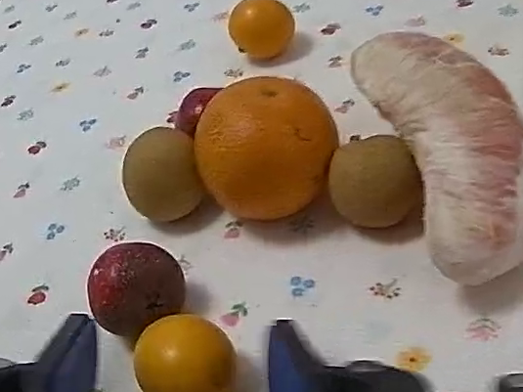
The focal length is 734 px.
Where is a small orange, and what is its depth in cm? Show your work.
Pixel: (186, 363)
Opposite edges: (133, 369), (236, 363)
Size in the image = sqrt((236 - 133)^2 + (369 - 363)^2) = 103 px
Actual size: about 2.4 cm
Distance from the camera = focal length * actual size / size in the image = 734 * 2.4 / 103 = 17.1 cm
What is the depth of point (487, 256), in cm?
16.0
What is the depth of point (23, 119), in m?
0.308
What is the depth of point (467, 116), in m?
0.189
